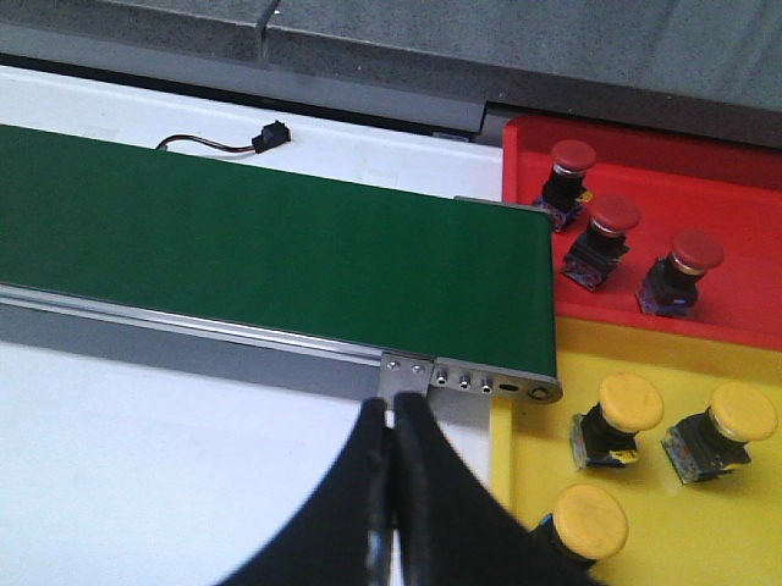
Input: Starting at the camera, which would the arm touch after the longer straight move, the red button at 574,155 or the yellow button at 590,521?
Output: the red button
Input: To tow the yellow tray at 712,531 toward the nearer side edge of the picture, do you pull it left?
Output: no
Input: If the image is split into two equal columns numbered 0 and 1 from the left, which holds the yellow button at 590,521, column 1 or column 0?
Output: column 1
Input: Shifting the gripper to the camera's right: is that moving closer to the yellow button at 590,521?
Output: yes
Input: If a crop mistakenly cut the red button at 574,155 out of the photo, which half was removed, right or left?
Output: right
